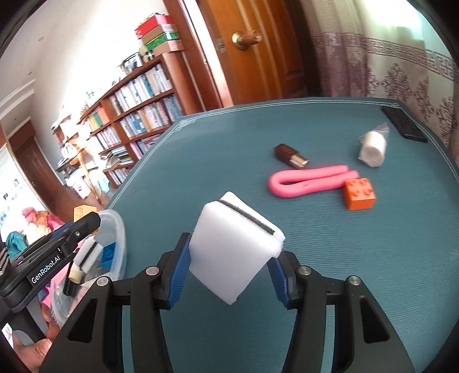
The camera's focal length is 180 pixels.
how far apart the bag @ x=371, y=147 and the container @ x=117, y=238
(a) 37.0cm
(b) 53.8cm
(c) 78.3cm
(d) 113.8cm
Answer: a
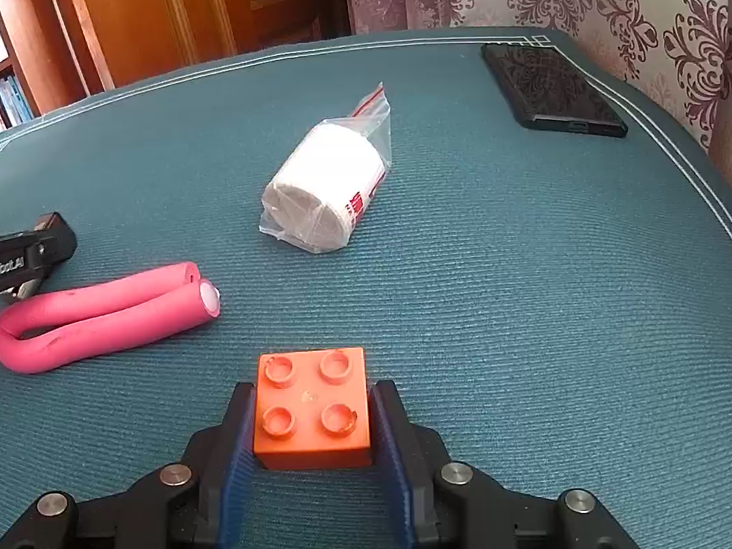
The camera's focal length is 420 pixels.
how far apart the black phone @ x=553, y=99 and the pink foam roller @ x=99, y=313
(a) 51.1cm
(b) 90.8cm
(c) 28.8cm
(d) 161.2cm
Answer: c
